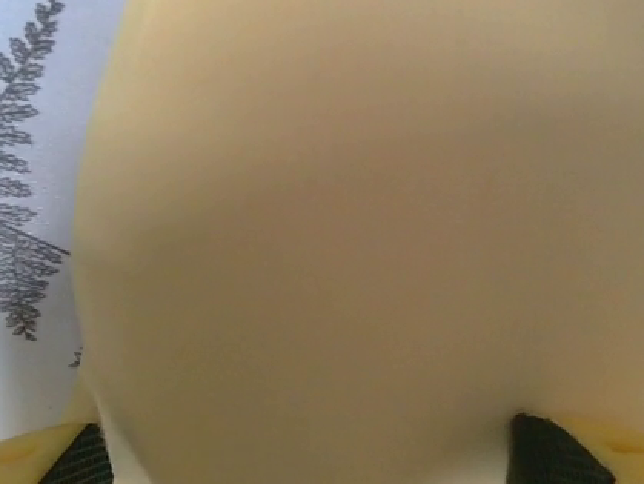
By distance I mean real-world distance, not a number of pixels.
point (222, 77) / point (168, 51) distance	0.3 inches
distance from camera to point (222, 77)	2.9 inches
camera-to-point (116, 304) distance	3.3 inches
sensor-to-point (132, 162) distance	3.0 inches
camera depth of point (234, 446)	3.6 inches
